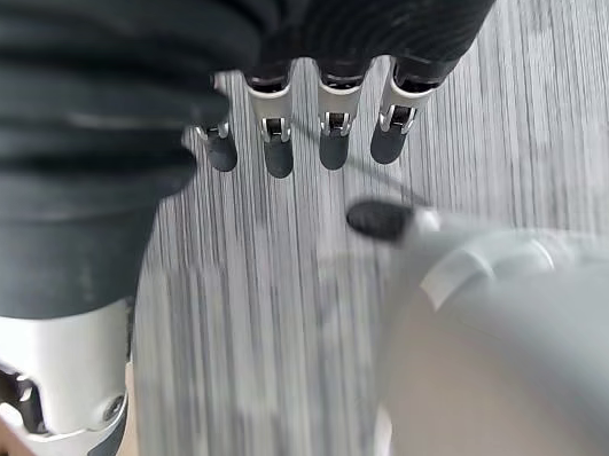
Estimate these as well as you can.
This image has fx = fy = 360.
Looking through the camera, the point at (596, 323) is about 203 mm away.
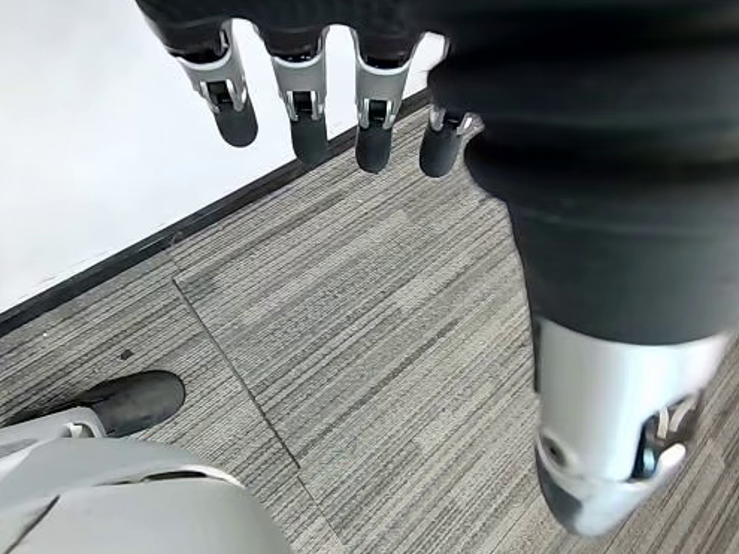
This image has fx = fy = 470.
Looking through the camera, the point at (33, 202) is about 384 mm away.
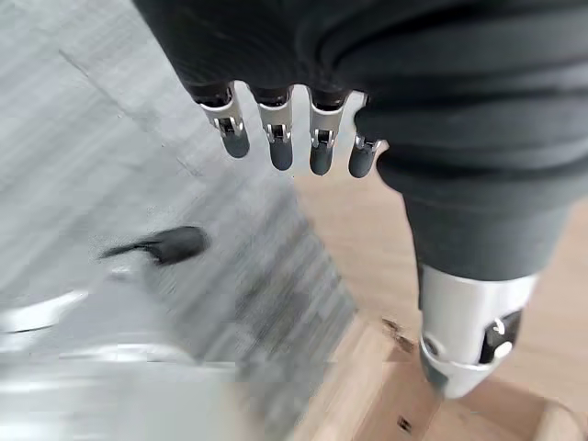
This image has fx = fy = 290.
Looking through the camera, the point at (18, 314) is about 466 mm away.
